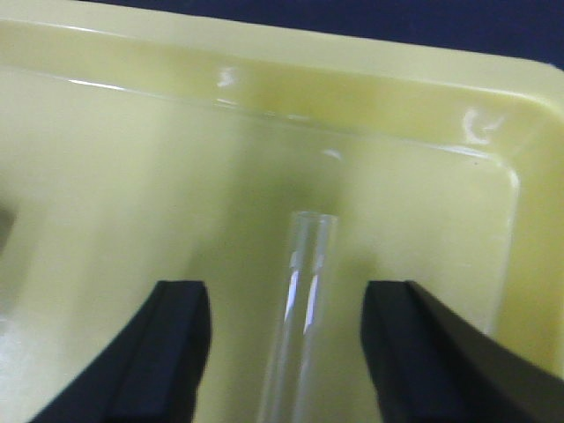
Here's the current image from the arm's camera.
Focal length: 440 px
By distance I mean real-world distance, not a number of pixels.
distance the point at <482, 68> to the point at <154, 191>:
0.14 m.
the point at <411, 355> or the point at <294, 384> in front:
The point at <411, 355>.
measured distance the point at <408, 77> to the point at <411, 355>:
0.10 m.
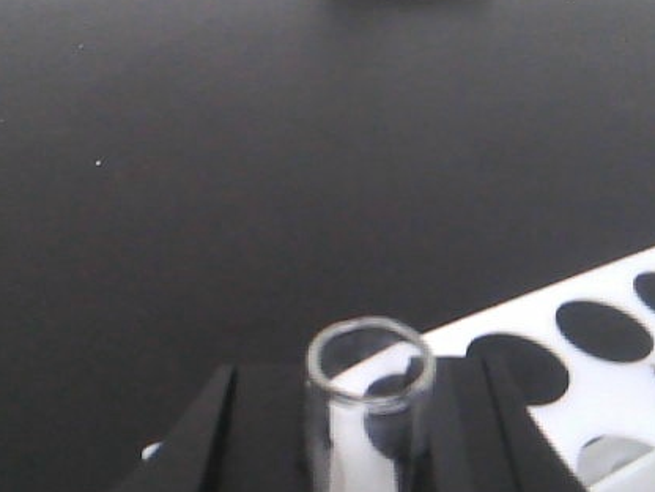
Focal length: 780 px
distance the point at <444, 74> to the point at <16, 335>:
0.35 m.
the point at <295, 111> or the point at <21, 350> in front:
The point at <21, 350>.
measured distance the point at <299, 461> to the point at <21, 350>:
0.23 m.
